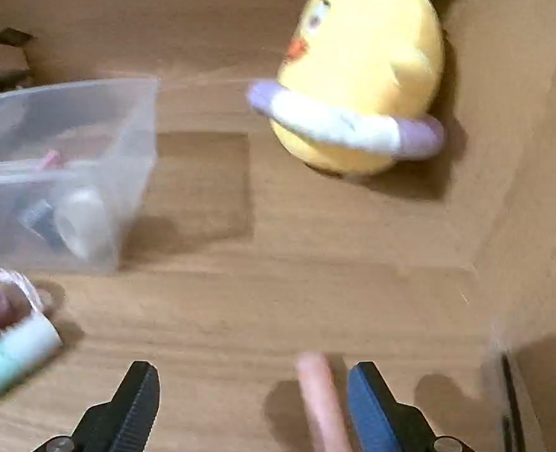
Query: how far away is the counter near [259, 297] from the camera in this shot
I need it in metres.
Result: ~0.215 metres
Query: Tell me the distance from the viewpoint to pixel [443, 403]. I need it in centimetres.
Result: ~16.8 centimetres
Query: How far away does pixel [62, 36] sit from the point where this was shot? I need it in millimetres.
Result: ~355 millimetres
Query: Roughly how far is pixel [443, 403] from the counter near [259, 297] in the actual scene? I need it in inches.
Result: ~4.5 inches
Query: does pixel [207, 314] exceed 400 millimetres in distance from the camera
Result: no
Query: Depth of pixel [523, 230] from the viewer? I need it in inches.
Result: ~7.9 inches
